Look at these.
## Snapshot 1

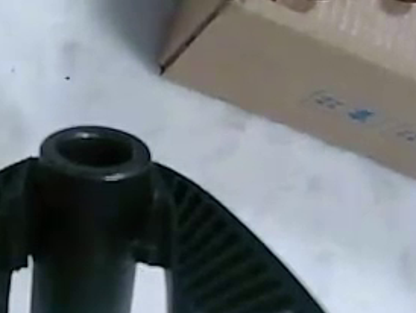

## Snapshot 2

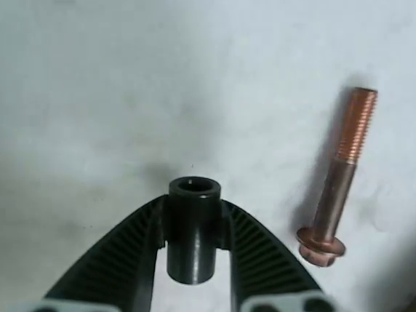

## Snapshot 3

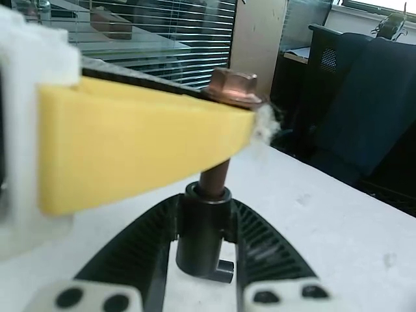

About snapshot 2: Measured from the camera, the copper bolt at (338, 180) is 12.8 centimetres away.
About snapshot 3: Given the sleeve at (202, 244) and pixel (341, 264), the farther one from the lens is pixel (341, 264).
